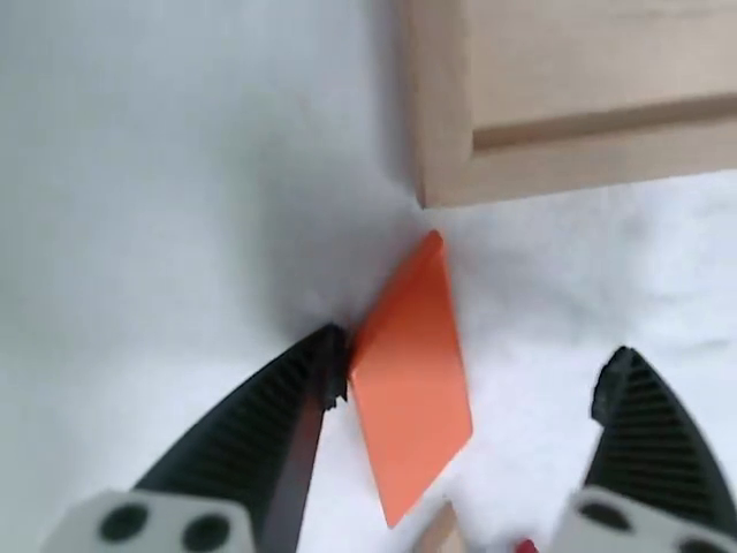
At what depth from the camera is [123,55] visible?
9.5cm

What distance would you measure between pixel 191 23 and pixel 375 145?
41 millimetres

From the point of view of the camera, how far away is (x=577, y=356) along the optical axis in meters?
0.14

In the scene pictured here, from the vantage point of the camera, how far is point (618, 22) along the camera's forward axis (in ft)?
0.37

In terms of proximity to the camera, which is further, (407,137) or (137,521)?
(407,137)

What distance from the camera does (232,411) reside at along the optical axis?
0.10m

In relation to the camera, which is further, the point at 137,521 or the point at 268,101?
the point at 268,101

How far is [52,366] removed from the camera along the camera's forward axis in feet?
0.37

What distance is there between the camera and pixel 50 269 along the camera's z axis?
0.11m

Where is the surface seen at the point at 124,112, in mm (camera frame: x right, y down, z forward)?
(-44, -29, 98)

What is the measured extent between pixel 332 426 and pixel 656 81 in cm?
11.2

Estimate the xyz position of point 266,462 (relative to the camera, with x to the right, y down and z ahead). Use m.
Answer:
(-0.016, 0.032, 0.088)

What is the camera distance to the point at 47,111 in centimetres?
9.6

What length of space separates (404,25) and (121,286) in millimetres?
78

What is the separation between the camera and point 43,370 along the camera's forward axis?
0.371ft

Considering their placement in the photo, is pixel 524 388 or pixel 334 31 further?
pixel 524 388

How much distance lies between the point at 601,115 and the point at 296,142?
0.227ft

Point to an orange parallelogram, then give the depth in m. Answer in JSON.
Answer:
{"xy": [408, 391], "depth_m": 0.124}
